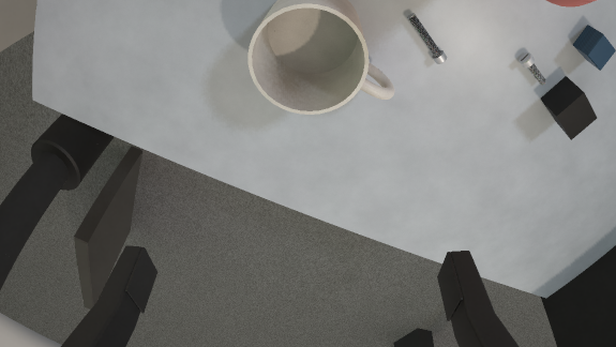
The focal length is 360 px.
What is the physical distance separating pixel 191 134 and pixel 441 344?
2.45 m

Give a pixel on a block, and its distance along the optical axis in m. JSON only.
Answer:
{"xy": [569, 107], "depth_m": 0.287}

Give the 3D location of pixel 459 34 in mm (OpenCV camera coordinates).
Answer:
(140, -130, 294)

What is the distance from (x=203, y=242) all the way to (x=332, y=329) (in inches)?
40.39

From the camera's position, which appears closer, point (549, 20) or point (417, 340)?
point (549, 20)

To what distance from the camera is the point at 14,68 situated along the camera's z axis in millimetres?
1004

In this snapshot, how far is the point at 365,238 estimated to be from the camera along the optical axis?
1.47 m

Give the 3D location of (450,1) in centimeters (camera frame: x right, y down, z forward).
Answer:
(12.6, -15.5, 27.5)

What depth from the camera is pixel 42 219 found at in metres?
1.57

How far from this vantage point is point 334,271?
5.360ft

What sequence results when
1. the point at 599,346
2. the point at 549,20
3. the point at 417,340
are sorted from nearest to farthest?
the point at 549,20 → the point at 599,346 → the point at 417,340

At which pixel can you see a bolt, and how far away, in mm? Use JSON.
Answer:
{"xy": [427, 40], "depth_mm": 293}

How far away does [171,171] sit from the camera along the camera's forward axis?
129.1cm

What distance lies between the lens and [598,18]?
0.841 feet

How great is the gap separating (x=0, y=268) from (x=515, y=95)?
0.58 metres

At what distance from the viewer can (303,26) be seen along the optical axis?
0.30m

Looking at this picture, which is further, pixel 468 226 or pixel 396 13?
pixel 468 226

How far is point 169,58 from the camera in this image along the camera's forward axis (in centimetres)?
32.7

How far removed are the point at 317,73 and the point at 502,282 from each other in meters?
0.50

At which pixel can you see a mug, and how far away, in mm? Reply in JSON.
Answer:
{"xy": [313, 54], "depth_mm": 316}
